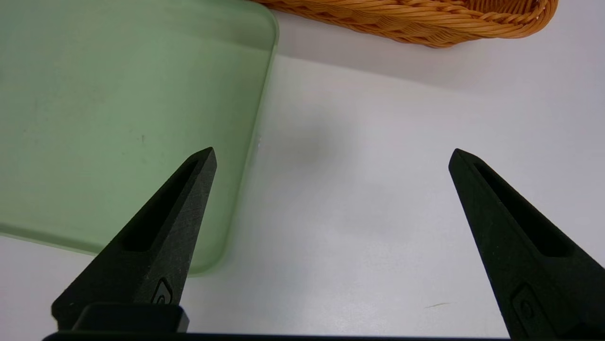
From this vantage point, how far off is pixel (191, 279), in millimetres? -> ~280 mm
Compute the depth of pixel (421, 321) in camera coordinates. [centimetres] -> ~27.7 cm
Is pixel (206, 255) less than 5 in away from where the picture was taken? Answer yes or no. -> No
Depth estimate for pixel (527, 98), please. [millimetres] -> ~309 mm
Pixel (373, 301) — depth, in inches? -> ~11.0 in
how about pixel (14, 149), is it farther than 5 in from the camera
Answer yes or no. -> Yes
